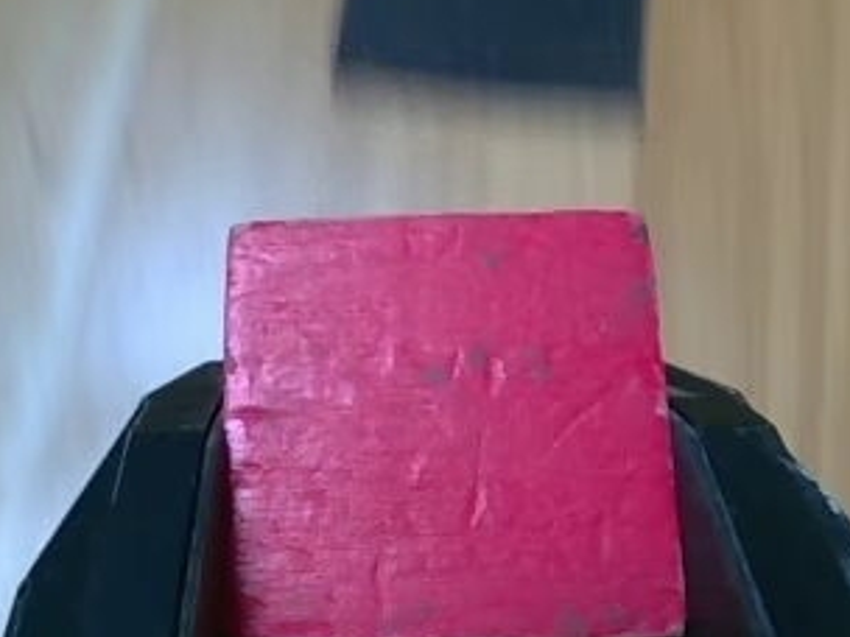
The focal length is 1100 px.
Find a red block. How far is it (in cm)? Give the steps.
Pixel: (451, 434)
Edges: (228, 440), (667, 423)
Span in pixels = sqrt((667 - 228)^2 + (440 - 423)^2) = 439 px
True span ≈ 4.3 cm
Distance = focal length * true span / span in pixels = 1100 * 4.3 / 439 = 10.8 cm
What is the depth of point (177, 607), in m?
0.086
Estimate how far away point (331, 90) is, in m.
0.173
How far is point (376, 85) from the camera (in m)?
0.173
